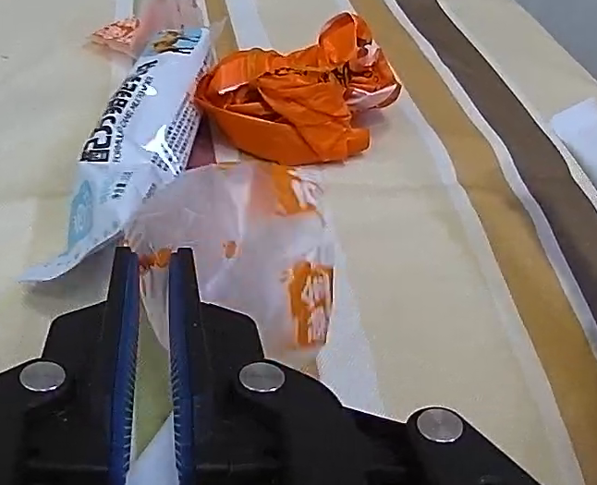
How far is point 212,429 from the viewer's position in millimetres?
79

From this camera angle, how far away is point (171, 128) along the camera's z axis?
19.4 cm

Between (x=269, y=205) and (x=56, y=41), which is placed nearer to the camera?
(x=269, y=205)

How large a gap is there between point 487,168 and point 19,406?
209 mm

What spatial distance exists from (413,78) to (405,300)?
131 millimetres

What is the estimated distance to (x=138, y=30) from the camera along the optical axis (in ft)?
0.834

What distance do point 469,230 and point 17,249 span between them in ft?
0.534

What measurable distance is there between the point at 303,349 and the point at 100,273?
0.244 feet

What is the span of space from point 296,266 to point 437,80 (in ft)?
0.557

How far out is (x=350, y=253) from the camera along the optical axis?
19.8cm

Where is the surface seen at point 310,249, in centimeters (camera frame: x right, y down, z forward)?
(0.3, 0.2, 14.6)

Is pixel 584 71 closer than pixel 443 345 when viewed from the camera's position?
No

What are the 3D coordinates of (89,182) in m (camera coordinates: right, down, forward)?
(-0.065, -0.018, 0.169)

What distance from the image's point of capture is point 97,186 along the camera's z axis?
0.553 feet

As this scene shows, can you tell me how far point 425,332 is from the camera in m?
0.181

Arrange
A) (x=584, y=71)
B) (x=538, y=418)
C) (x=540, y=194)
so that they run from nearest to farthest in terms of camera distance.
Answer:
(x=538, y=418), (x=540, y=194), (x=584, y=71)

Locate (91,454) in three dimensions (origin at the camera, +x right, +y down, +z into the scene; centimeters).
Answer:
(-2.5, 2.9, 6.9)

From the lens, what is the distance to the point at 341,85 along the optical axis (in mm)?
211

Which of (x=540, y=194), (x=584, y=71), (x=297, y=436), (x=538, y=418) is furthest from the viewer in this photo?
(x=584, y=71)

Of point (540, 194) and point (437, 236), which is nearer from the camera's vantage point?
point (437, 236)

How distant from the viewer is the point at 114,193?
170mm

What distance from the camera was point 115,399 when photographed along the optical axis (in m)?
0.081

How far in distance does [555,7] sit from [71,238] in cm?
65.7
